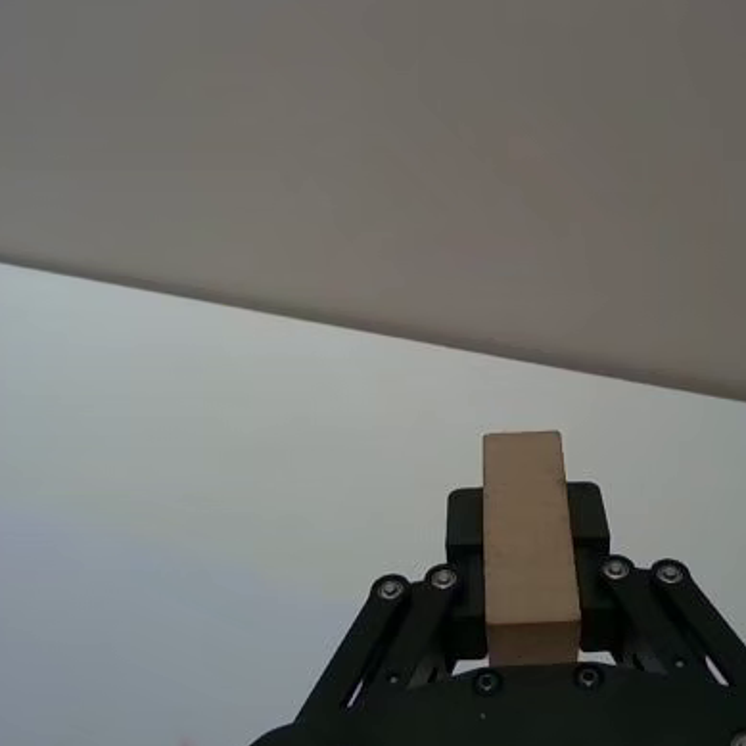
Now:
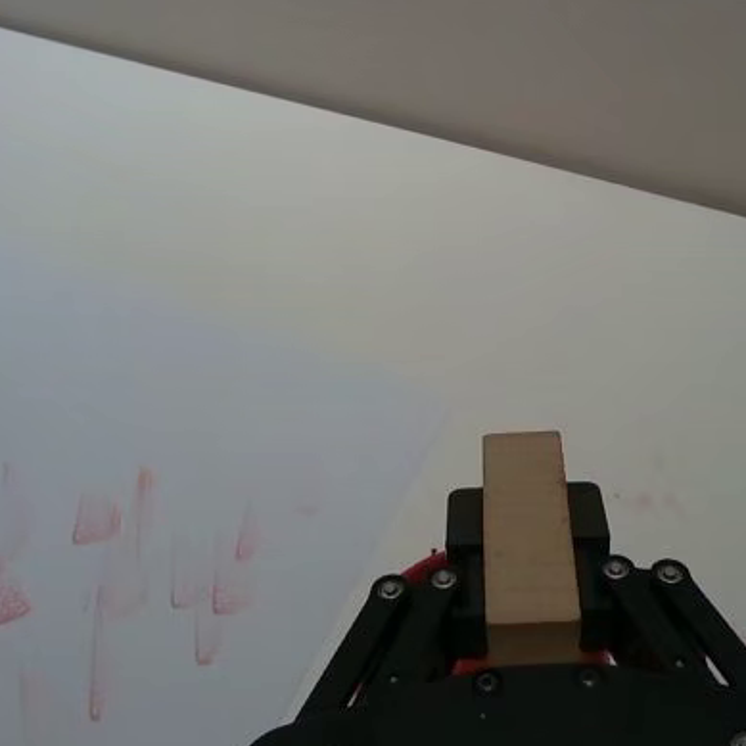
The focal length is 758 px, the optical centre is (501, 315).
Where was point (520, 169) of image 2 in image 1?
[514, 369]
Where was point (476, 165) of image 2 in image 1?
[473, 369]
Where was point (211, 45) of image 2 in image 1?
[223, 272]
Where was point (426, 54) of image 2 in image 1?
[419, 273]
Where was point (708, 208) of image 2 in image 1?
[691, 389]
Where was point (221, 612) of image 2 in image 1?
out of view
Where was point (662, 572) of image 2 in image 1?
on the gripper
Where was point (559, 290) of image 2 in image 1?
hidden
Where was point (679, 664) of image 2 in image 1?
on the gripper
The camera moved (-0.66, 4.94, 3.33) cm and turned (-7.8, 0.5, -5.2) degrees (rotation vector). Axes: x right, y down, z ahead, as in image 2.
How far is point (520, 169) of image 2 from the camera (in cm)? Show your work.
Same point in image 1: (514, 369)
Lens distortion: small
With the camera's turn undone = (514, 369) rotated by (7.8, -0.5, 5.2) degrees = (507, 266)
Parallax in y = 266 − 169 = 97 px
Pixels from centre = 266 − 315 = -49 px
Depth = (focal length × move down − pixels from centre × move ahead) ÷ parallax = (758 × 4.94 − (-49) × 3.33) ÷ 97 = (3744.52 − (-163.17)) ÷ 97 = 3907.69 ÷ 97 = 40.3 cm
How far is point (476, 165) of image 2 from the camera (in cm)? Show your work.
Same point in image 1: (473, 369)
Lens distortion: small
With the camera's turn undone = (473, 369) rotated by (7.8, -0.5, 5.2) degrees = (466, 263)
Parallax in y = 263 − 165 = 98 px
Pixels from centre = 263 − 315 = -52 px
Depth = (focal length × move down − pixels from centre × move ahead) ÷ parallax = (758 × 4.94 − (-52) × 3.33) ÷ 98 = (3744.52 − (-173.16)) ÷ 98 = 3917.68 ÷ 98 = 40.0 cm
